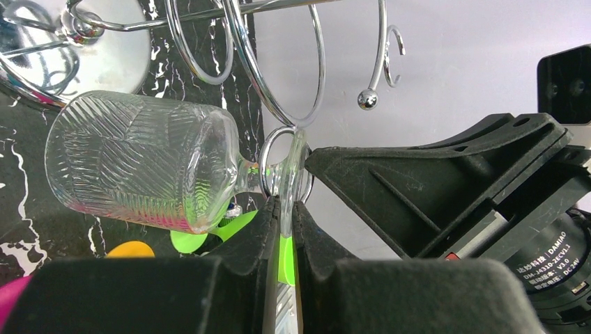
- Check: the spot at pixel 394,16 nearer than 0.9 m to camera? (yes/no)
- yes
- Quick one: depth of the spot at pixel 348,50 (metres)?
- approx. 0.490 m
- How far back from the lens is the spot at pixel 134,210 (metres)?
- approx. 0.136 m
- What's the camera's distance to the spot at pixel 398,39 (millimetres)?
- approx. 451 mm
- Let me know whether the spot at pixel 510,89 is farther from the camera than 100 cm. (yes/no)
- no
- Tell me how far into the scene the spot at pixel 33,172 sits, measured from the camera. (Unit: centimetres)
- approx. 24.7 cm
